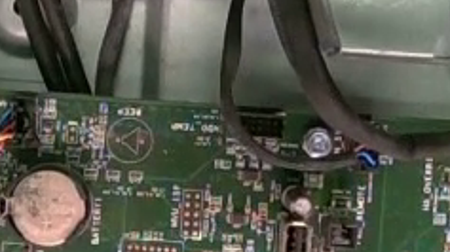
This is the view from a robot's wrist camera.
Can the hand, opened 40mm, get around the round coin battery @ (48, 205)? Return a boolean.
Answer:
true
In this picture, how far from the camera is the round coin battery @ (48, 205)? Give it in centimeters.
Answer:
19.7cm
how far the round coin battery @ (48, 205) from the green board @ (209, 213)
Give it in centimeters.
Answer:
4.3cm
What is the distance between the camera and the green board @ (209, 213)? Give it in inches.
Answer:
8.0in
